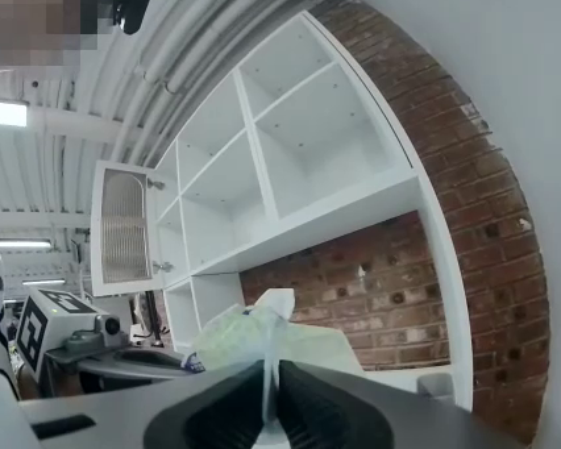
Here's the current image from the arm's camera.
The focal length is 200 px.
Tell which is farther away: the cabinet door located at (x=121, y=244) or the spot at pixel (x=431, y=204). -> cabinet door located at (x=121, y=244)
Which object lies further away from the lens, the spot at pixel (x=142, y=252) or the spot at pixel (x=420, y=216)? -> spot at pixel (x=142, y=252)
Give the 3D distance separating the cabinet door located at (x=121, y=244) and the spot at pixel (x=142, y=252). Report lengths in millimetres. Just the number. -> 102
What depth does the camera see the spot at pixel (x=261, y=117) at? Report lengths in millimetres. Just the number. -> 518
How far does the camera sit from the spot at pixel (x=104, y=292)? Report lengths in millimetres. Just the number. -> 598
Which is the more faraway one, the spot at pixel (x=103, y=175) or the spot at pixel (x=119, y=327)? -> spot at pixel (x=103, y=175)
